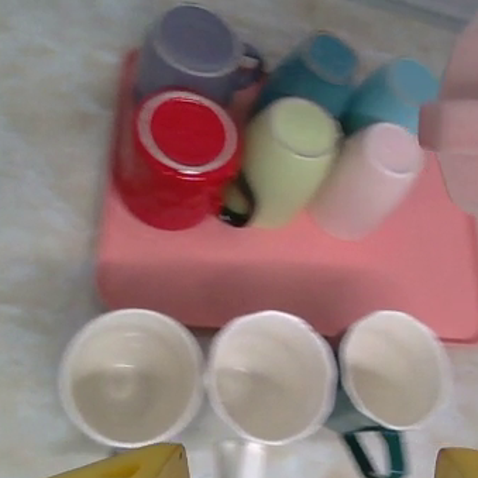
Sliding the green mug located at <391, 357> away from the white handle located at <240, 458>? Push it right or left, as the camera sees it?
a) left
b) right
b
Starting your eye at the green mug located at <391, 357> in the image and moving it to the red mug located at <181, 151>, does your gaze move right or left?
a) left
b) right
a
